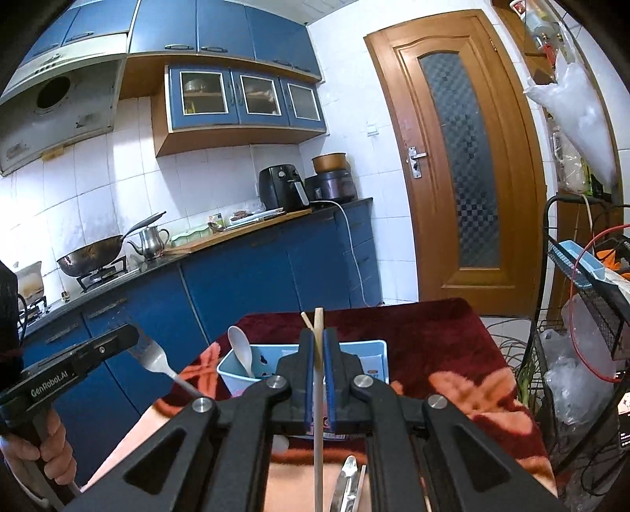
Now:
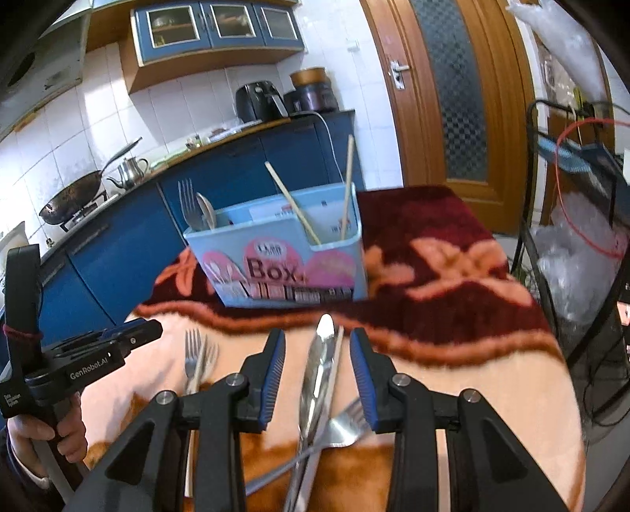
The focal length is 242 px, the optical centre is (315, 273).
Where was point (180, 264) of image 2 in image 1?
[201, 366]
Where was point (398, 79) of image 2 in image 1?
[415, 167]
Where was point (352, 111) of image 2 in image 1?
[370, 199]
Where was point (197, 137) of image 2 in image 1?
[219, 216]
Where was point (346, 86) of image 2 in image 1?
[365, 172]
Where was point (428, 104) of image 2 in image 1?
[443, 192]
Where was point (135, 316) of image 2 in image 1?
[155, 411]
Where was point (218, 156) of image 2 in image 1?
[240, 245]
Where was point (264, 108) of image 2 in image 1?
[286, 194]
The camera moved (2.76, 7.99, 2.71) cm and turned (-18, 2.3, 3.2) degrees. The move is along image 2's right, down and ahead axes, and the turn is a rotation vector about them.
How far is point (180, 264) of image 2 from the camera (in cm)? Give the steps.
Same point in image 1: (201, 366)
Lens distortion: too large to triangulate
Estimated depth ≈ 43.1 cm
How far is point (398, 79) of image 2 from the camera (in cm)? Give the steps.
Same point in image 1: (415, 167)
Lens distortion: too large to triangulate
Estimated depth ≈ 92.2 cm
